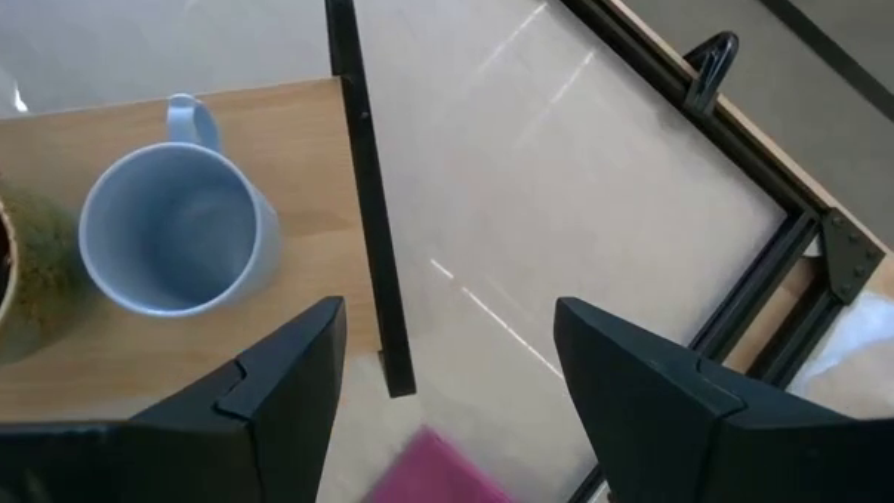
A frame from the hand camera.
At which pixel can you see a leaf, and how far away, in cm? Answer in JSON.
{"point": null, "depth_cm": null}
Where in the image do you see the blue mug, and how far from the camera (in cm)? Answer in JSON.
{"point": [169, 252], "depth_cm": 31}
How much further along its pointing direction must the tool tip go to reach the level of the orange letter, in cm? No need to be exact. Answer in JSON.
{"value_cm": null}
